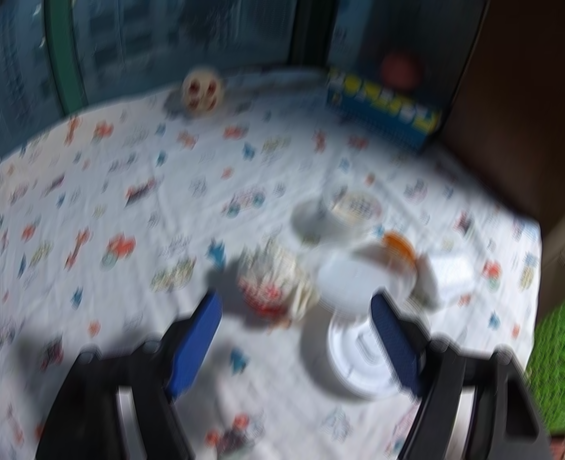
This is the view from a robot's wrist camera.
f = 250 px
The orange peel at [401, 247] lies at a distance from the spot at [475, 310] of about 0.123 metres.
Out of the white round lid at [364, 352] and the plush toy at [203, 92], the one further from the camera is the plush toy.
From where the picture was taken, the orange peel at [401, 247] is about 0.214 metres away.
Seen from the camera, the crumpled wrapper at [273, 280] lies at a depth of 0.168 metres.
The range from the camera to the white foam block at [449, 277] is 0.201 metres.
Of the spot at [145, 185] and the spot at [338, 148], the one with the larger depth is the spot at [338, 148].
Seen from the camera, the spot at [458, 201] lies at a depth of 0.308 metres.
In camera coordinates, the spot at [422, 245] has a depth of 0.254 metres.
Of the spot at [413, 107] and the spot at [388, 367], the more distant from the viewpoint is the spot at [413, 107].
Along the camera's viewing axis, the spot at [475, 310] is 0.199 metres out.
